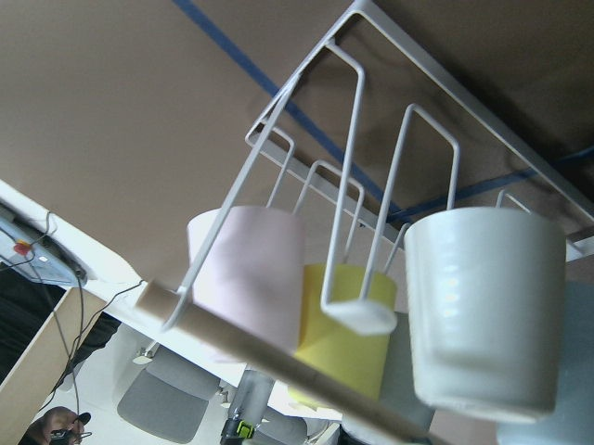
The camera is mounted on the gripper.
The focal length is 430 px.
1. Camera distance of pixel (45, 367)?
About 102.7 centimeters
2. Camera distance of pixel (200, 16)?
About 26.2 centimeters
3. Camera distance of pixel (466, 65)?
About 23.4 centimeters
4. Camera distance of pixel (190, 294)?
About 18.0 centimeters
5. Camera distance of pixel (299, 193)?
About 36.6 centimeters
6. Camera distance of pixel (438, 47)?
About 23.1 centimeters
